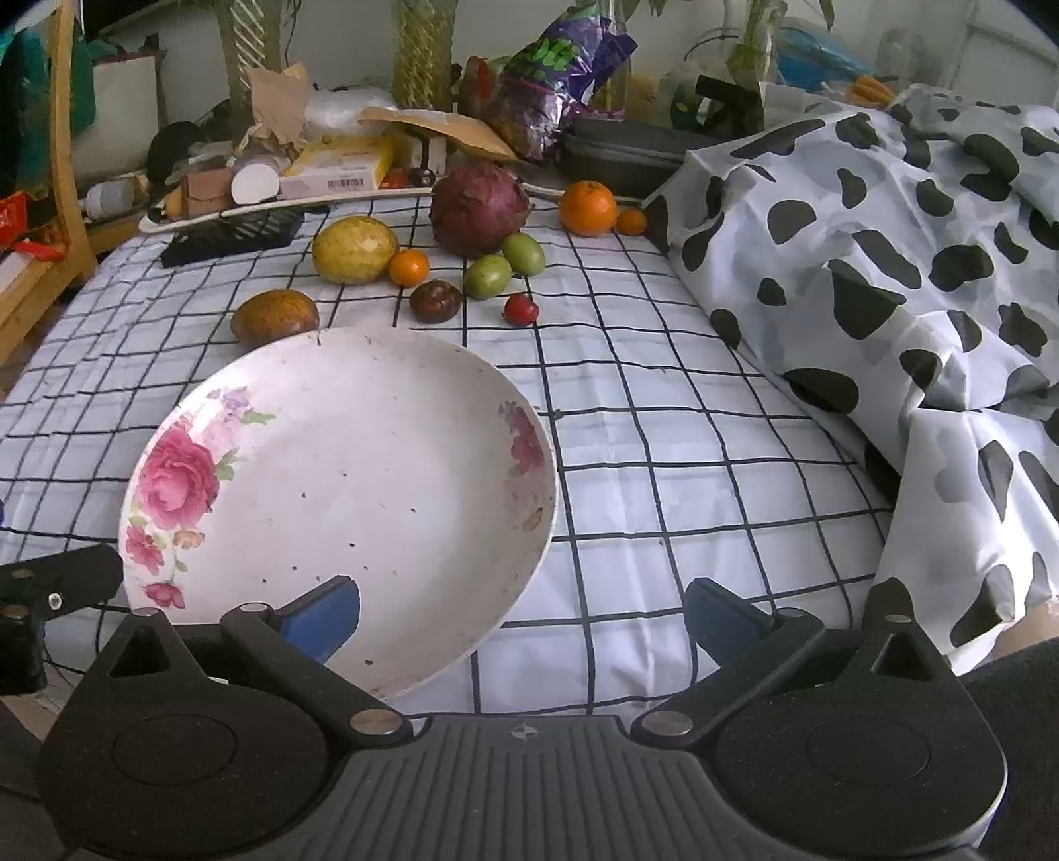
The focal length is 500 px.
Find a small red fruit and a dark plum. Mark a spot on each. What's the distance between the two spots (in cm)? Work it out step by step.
Small red fruit: pixel (520, 308), depth ≈ 31.4 cm
Dark plum: pixel (435, 300), depth ≈ 30.9 cm
Offset in the image plane ≈ 5.6 cm
Depth offset = 31.4 - 30.9 = 0.5 cm
Distance = √(offset in the image plane² + depth offset²) = √(5.6² + 0.5²) = 5.6 cm
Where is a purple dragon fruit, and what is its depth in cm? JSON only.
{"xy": [478, 209], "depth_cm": 33.3}
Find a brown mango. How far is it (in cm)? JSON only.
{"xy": [275, 318], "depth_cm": 26.4}
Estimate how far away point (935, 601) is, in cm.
16.5
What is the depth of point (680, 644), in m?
0.197
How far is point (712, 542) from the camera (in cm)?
22.9
